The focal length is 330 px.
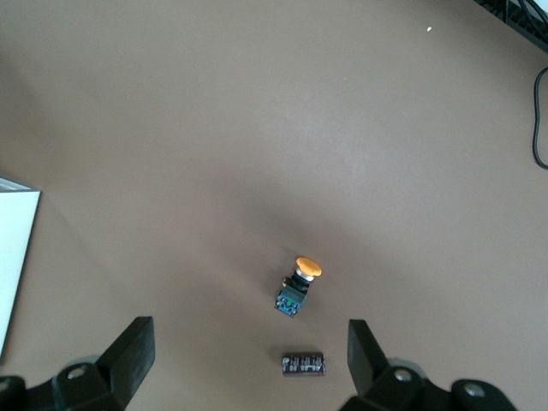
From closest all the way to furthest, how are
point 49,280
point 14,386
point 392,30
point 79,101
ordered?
point 14,386 → point 392,30 → point 79,101 → point 49,280

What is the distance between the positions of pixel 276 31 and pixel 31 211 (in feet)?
1.591

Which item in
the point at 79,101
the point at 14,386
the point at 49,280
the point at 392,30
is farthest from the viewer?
the point at 49,280

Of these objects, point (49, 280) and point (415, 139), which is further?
point (49, 280)

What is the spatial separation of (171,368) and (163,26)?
0.538 metres

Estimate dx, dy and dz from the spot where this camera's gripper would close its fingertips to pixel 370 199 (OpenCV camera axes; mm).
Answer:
(144, -69, 303)

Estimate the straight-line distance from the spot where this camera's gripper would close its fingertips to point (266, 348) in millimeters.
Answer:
384

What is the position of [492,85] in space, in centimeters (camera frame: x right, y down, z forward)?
(28.3, -15.9, 42.9)

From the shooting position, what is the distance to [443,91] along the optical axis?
43.8 centimetres

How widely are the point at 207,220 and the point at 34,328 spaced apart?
1.246ft

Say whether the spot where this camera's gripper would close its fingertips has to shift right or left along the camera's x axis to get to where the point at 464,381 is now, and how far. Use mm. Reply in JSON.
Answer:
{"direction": "right", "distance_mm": 69}

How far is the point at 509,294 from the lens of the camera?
1.476 feet

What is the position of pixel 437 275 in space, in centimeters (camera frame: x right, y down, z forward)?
(22.6, 9.6, 46.3)

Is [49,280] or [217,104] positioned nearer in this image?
[217,104]

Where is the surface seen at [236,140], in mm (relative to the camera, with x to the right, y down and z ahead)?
(-58, -97, 489)

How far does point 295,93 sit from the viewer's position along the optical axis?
46.9 centimetres

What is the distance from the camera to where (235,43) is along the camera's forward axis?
0.475m

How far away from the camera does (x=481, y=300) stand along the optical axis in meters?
0.456

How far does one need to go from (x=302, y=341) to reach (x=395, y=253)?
0.631 ft

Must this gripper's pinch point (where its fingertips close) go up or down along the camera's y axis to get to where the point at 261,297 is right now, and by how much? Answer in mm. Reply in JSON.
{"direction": "down", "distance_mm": 79}

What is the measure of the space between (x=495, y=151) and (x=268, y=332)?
411 millimetres

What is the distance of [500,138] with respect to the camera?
0.433 meters

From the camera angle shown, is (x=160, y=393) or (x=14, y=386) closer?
(x=14, y=386)

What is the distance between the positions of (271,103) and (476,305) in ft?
1.328

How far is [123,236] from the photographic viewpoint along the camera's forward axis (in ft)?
1.749

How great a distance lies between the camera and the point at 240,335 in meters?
0.518

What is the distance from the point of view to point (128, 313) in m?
0.546
